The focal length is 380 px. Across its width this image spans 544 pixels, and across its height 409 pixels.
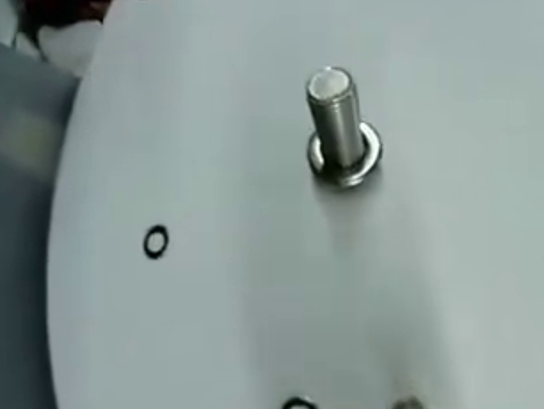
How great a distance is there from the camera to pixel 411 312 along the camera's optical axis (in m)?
0.154

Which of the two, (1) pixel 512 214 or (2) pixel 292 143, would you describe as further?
(2) pixel 292 143

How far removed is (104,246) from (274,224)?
0.115 meters

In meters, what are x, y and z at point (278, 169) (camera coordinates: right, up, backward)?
(0.003, 0.018, -0.202)

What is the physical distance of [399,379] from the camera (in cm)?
14.4

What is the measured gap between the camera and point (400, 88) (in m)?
0.202

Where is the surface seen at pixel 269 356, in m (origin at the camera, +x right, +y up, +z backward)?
(-0.004, -0.069, -0.166)

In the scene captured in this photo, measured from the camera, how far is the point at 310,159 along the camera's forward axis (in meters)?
0.181

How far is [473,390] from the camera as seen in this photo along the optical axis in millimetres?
132

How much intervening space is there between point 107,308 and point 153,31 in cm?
22.5

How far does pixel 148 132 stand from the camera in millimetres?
245

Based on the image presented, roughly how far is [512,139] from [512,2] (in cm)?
13.3

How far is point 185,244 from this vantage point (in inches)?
7.96

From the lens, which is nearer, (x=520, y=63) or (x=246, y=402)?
(x=246, y=402)

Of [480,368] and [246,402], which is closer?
[480,368]

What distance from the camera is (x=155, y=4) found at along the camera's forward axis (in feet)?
1.046

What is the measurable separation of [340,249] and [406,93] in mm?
98
